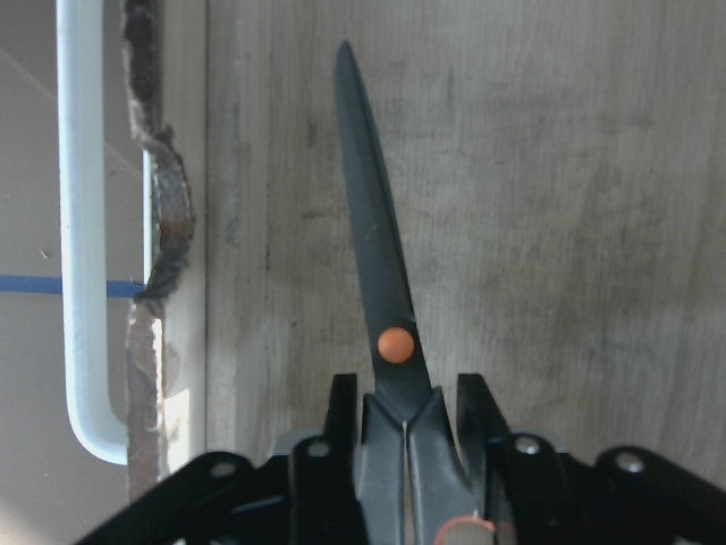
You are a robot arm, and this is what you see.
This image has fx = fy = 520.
- the point at (95, 58) compared to the point at (558, 399), nearer: The point at (95, 58)
- the point at (328, 131) or the point at (402, 466) in front: The point at (402, 466)
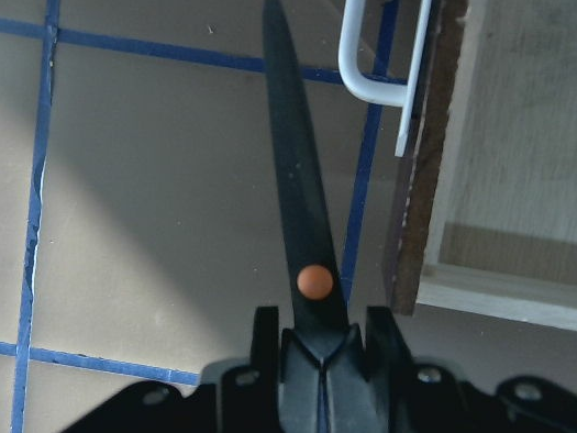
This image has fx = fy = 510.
- the point at (561, 428) compared to the point at (137, 215), nearer: The point at (561, 428)
